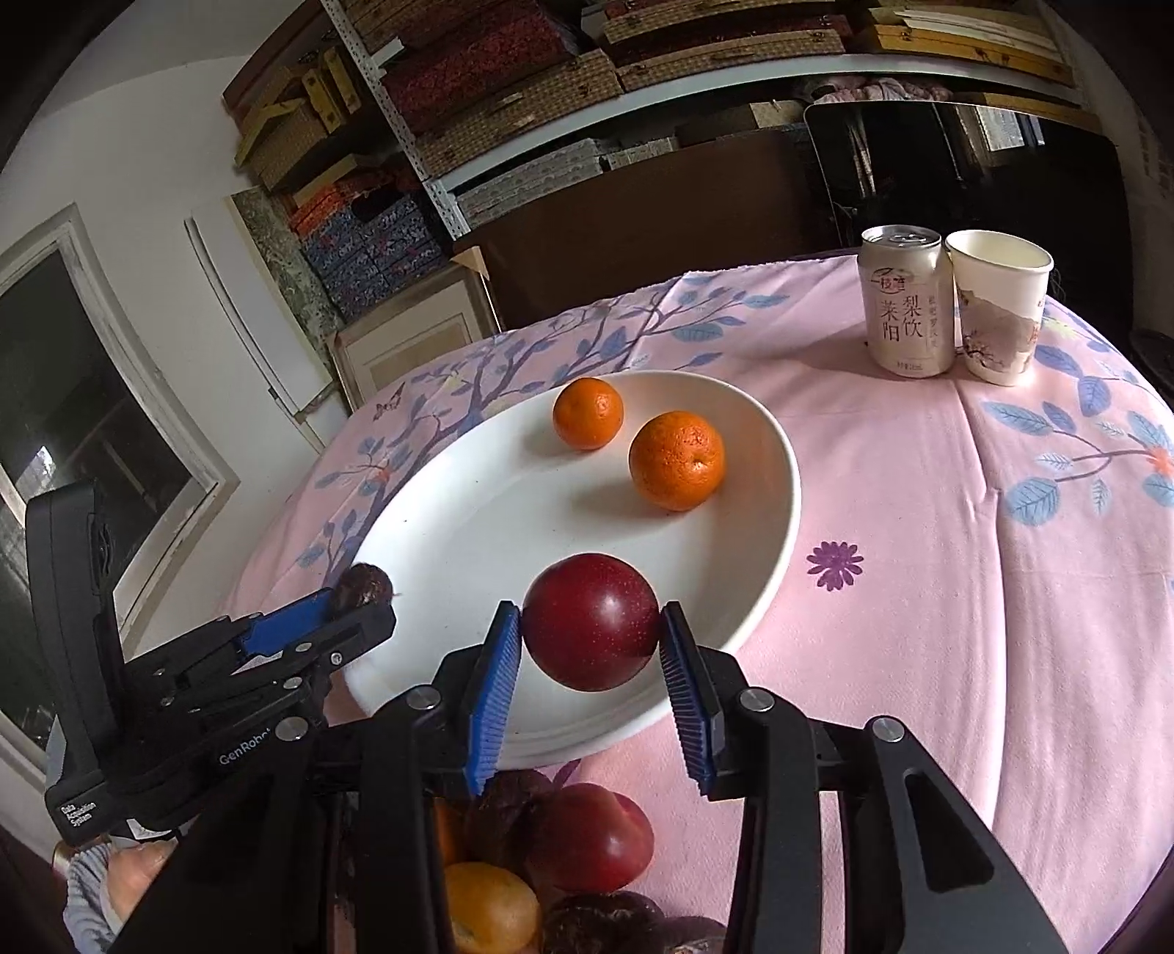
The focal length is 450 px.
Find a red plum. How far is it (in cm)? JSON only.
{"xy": [591, 621], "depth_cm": 11.6}
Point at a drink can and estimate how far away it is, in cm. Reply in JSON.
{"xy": [906, 301], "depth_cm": 19.5}
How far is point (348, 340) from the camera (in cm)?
124.1
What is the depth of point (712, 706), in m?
0.076
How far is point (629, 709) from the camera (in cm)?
13.8
